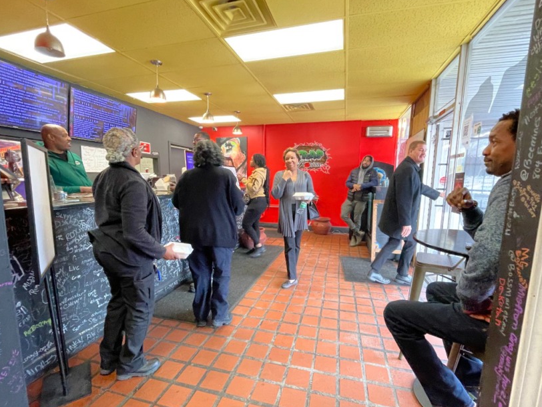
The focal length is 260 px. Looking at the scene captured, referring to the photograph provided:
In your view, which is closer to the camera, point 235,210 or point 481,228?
point 481,228

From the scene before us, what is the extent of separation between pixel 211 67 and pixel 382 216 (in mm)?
2743

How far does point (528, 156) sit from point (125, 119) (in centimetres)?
536

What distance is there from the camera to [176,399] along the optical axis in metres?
1.48

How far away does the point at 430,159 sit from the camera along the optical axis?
372cm

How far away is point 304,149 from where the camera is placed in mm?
6442

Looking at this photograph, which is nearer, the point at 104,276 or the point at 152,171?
the point at 104,276

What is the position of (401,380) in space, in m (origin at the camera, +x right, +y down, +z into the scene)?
(0.86, 1.16, 1.64)

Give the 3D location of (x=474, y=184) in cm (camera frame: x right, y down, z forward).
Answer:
(198, -18, 252)

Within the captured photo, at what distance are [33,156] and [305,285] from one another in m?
2.72

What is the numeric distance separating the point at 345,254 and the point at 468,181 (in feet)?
7.34

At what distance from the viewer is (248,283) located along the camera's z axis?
313cm

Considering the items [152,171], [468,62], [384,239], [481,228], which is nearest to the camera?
[481,228]

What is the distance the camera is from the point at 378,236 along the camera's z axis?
13.3 ft

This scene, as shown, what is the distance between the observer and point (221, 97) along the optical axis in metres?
4.39

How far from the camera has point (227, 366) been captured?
1751mm

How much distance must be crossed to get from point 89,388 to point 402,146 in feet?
19.5

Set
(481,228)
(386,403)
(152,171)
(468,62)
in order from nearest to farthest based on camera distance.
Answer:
1. (481,228)
2. (386,403)
3. (468,62)
4. (152,171)

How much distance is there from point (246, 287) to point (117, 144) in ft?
6.88

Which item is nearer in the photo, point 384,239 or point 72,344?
point 72,344

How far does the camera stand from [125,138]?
1.50 m

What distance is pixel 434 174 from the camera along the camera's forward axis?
353 centimetres

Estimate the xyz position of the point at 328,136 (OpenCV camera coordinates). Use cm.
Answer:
(139, -160, 626)
